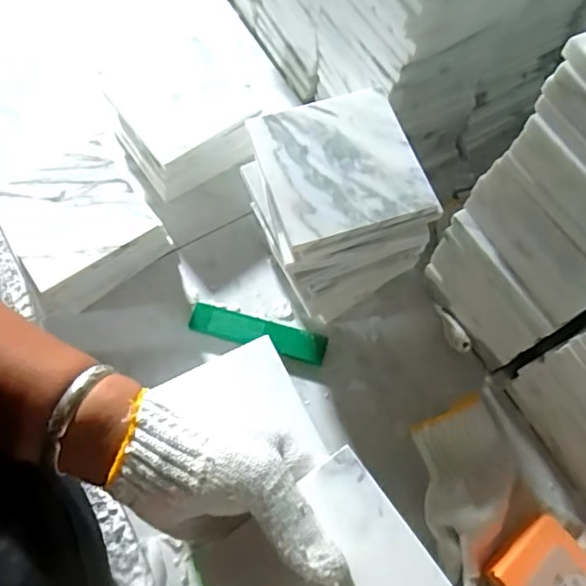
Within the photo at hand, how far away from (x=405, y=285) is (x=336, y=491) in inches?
9.07

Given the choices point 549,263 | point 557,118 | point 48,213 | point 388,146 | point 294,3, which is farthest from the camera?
point 294,3

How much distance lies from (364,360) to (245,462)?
20.6 cm

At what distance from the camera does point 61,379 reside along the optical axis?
0.299 metres

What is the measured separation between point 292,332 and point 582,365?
216 mm

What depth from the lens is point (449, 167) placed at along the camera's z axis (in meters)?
0.557

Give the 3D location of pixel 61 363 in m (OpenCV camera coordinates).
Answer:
(-0.124, 0.038, 0.303)

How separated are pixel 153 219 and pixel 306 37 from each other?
0.221 meters

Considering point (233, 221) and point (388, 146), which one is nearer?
point (388, 146)

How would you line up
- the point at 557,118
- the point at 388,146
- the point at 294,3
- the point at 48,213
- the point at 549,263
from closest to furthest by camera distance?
the point at 557,118
the point at 549,263
the point at 388,146
the point at 48,213
the point at 294,3

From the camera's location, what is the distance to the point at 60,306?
1.485ft

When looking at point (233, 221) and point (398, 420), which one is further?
point (233, 221)

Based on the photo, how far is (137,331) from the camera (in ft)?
1.547

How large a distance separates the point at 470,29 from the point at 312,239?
196 mm

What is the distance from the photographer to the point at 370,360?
0.473 metres

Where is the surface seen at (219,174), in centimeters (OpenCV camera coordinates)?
(-6.8, -11.0, 53.1)

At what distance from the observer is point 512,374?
0.449 metres

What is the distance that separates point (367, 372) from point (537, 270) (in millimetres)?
167

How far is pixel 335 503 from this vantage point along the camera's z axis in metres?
0.304

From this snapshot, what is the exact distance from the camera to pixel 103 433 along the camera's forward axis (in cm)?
29.2

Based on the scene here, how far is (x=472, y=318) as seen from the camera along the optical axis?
0.465 m

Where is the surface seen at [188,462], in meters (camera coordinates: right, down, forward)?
(-0.052, 0.085, 0.285)

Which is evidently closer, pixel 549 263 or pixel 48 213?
pixel 549 263
